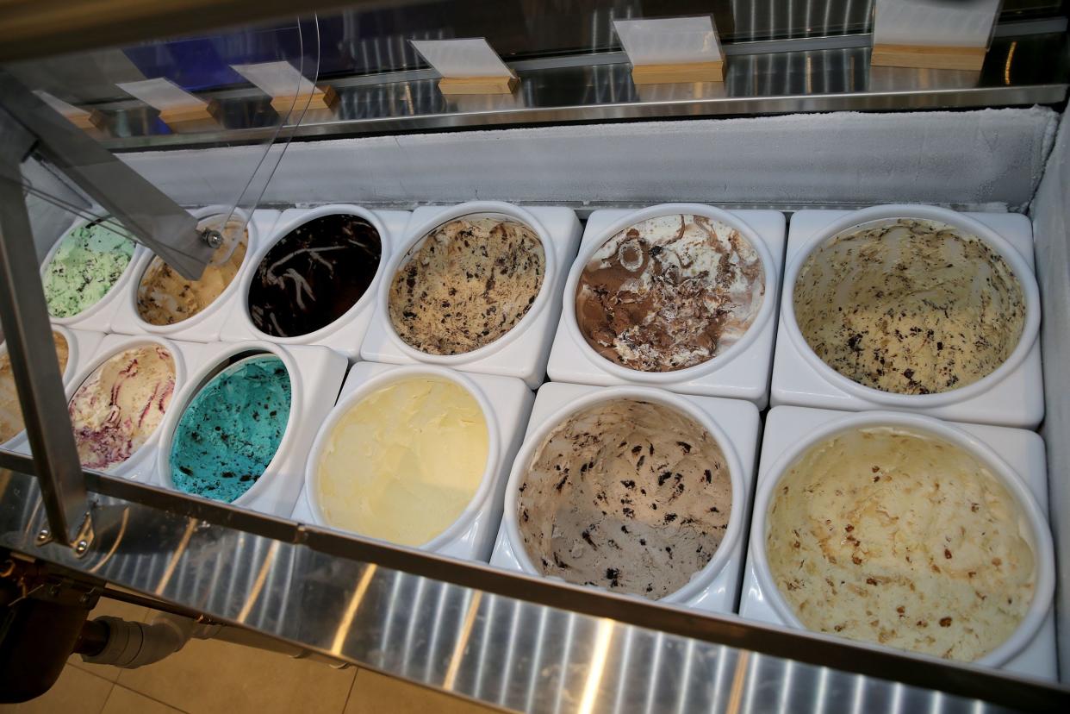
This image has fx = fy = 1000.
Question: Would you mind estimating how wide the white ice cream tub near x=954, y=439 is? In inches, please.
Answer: 8.9 in

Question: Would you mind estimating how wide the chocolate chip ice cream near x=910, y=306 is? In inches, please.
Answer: 8.5 in

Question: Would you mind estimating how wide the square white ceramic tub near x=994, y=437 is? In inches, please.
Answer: 9.8 in

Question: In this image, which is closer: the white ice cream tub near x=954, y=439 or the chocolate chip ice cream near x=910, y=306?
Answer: the white ice cream tub

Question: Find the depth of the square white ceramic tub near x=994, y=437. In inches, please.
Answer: 30.2 in

